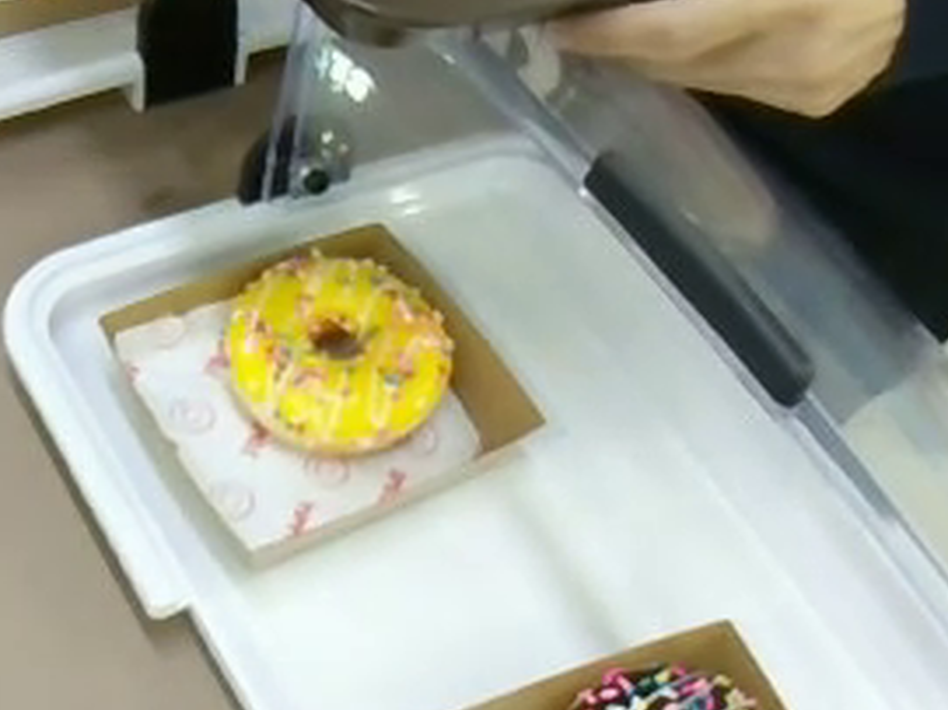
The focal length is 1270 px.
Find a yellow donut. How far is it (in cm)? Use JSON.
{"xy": [337, 351], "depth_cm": 51.9}
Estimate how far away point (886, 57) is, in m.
0.364
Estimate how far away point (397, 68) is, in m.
0.673
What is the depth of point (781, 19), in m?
0.344
